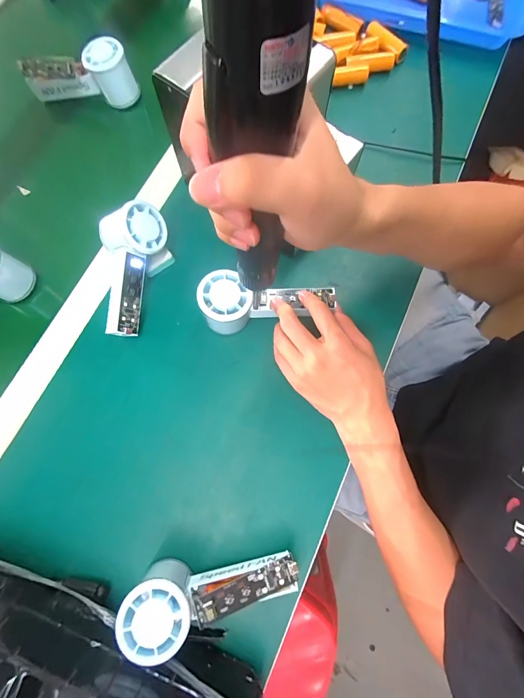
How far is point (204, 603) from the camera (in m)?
0.253
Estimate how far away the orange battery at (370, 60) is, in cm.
46.8
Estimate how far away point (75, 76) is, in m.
0.431
